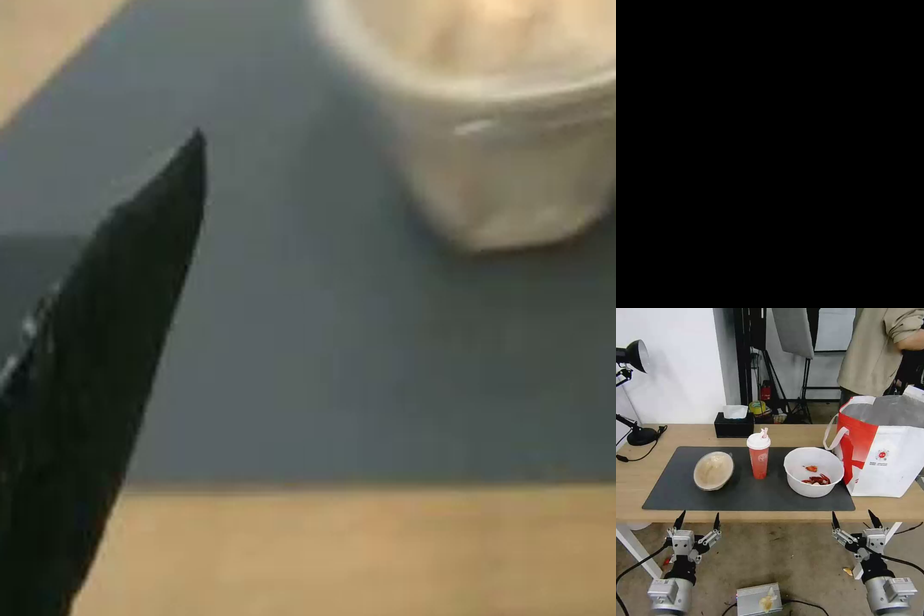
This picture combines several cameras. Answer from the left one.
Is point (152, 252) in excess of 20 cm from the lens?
no
